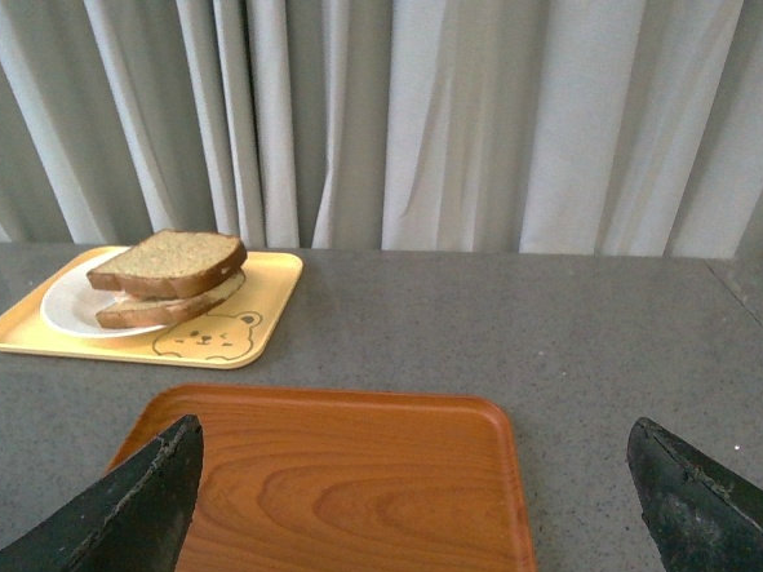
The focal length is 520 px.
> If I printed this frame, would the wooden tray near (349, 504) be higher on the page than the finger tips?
no
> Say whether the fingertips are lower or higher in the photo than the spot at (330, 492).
higher
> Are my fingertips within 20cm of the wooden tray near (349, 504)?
no
